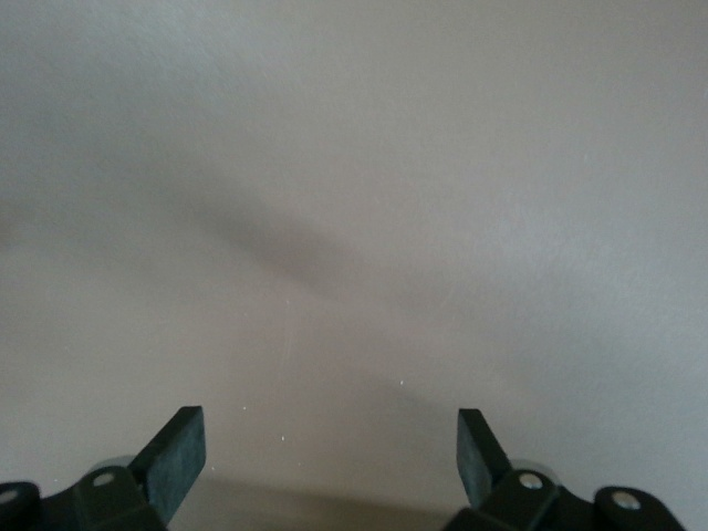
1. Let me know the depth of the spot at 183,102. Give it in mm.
256 mm
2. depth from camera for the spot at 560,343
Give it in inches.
11.5 in
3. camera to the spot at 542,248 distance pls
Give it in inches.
10.9 in
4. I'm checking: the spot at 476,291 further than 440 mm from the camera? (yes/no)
no
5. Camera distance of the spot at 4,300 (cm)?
28.6 cm
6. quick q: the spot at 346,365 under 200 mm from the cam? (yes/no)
no
